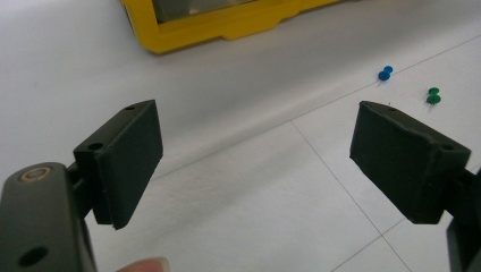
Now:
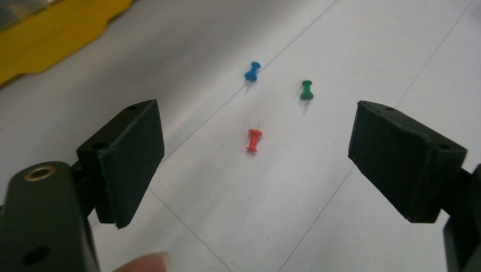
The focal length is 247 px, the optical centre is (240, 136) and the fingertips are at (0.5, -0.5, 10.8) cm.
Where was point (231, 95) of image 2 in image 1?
[366, 85]
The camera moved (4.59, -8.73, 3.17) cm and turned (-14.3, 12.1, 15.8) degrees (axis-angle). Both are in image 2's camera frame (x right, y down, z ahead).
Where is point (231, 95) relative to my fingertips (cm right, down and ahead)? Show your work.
Match in image 1: (366, 85)
Lens distortion: small
With the camera's turn undone = (366, 85) rotated by (14.3, -12.1, -15.8) degrees = (288, -4)
Shift in y = -4 - 95 = -99 px
Pixels from centre = -4 - 136 = -140 px
Depth = (focal length × move down - pixels from centre × move ahead) / shift = (247 × (-8.73) - (-140) × 3.17) / (-99) = (-2156.31 - (-443.8)) / (-99) = -1712.51 / (-99) = 17.3 cm
Right of the camera = (x - centre x) × depth / focal length = (231 - 240) × 17.3 / 247 = -0.6 cm
Down from the camera = (y - centre y) × depth / focal length = (95 - 136) × 17.3 / 247 = -2.9 cm
Offset = (right, down, depth) - fingertips = (-0.6, -2.9, 17.3) - (0.5, -0.5, 10.8) = (-1.1, -2.4, 6.5) cm
Between the fingers? no
